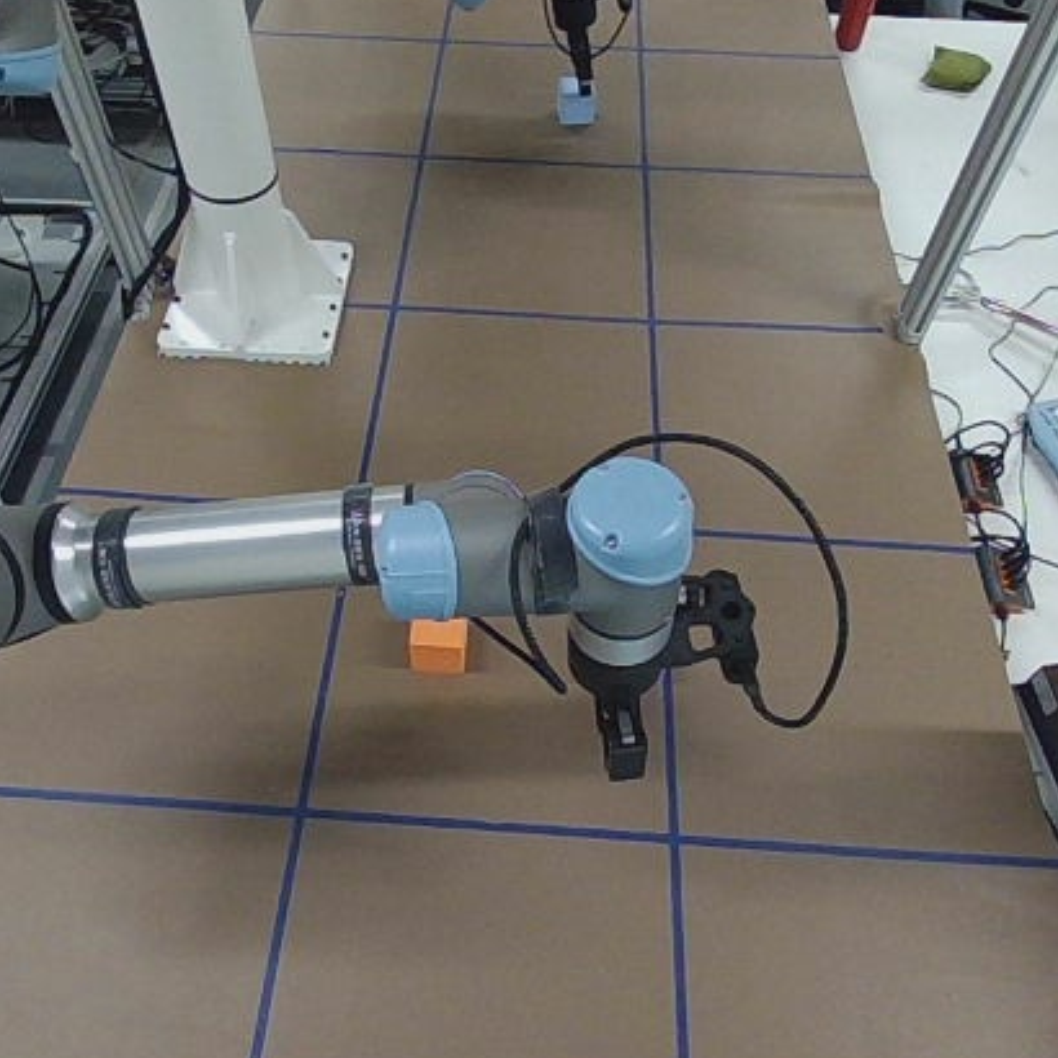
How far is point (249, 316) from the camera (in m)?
1.41
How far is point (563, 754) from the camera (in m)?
1.06
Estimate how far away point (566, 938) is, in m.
0.95
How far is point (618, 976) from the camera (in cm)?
92.9
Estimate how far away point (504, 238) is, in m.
1.57
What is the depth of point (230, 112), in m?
1.18
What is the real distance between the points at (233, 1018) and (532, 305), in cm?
104.9
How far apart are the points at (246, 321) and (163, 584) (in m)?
0.78
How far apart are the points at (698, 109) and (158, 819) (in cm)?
155.8
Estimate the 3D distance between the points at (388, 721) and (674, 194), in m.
1.08
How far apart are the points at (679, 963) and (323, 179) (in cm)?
136.2
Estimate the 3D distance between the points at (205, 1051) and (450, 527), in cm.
62.1
